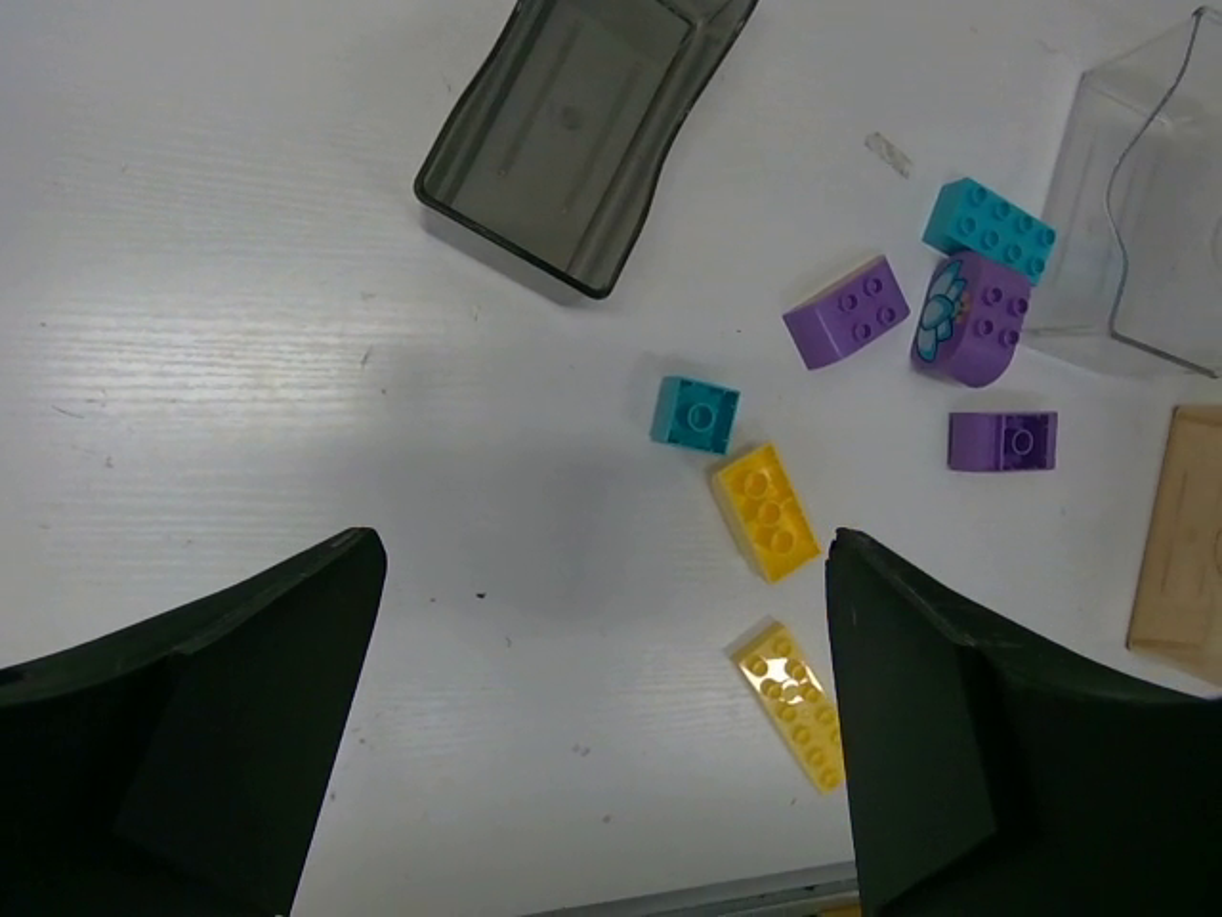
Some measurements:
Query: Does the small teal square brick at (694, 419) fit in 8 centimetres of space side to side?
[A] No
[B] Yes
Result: [B] Yes
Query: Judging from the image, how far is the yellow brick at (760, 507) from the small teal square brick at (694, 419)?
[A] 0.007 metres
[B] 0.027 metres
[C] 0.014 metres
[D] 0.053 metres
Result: [D] 0.053 metres
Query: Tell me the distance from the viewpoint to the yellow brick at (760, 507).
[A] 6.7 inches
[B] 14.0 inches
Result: [B] 14.0 inches
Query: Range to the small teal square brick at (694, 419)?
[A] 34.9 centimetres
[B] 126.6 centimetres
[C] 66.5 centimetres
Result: [A] 34.9 centimetres
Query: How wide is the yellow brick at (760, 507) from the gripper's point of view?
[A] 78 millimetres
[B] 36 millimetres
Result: [B] 36 millimetres
